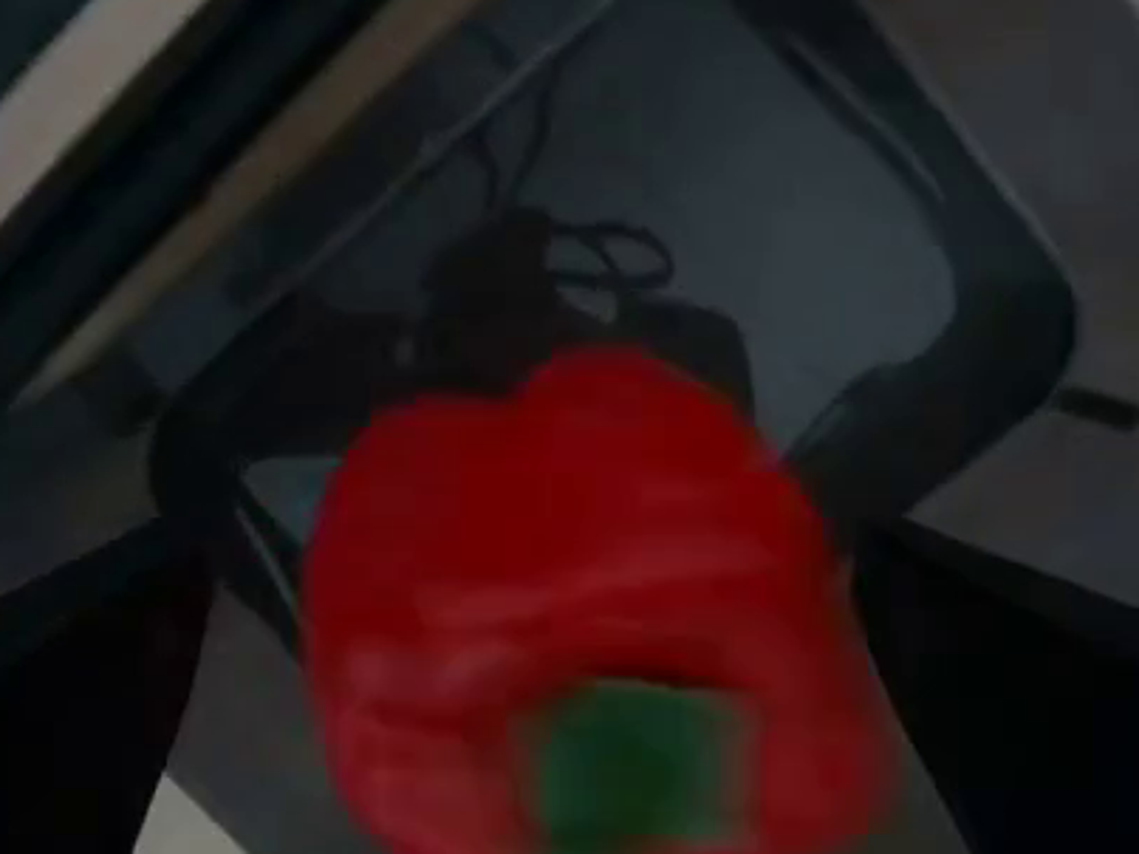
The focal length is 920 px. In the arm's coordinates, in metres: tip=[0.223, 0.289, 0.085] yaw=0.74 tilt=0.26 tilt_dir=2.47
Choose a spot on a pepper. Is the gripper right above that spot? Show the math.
Pepper: pixel (594, 691)
Spot straight below the gripper: (552, 561)
Offset right in the picture ≈ 0.004 m
Offset up in the picture ≈ -0.010 m
Picture right, in the arm's axes = (cos(yaw), sin(yaw)) = (cos(0.74), sin(0.74)) = (0.738, 0.674)
Picture up, in the arm's axes = (-sin(yaw), cos(yaw)) = (-0.674, 0.738)
Move = offset right * picture right + offset up * picture up = 0.004 * (0.738, 0.674) + (-0.010) * (-0.674, 0.738) = (0.010, -0.005) m
New position = tip + move = (0.223, 0.289) + (0.010, -0.005) = (0.233, 0.284) m
Distance to move = sqrt(0.010^2 + (-0.005)^2) = 0.011 m
Lined up (within 0.02 m)? 0.011 < 0.02, so yes
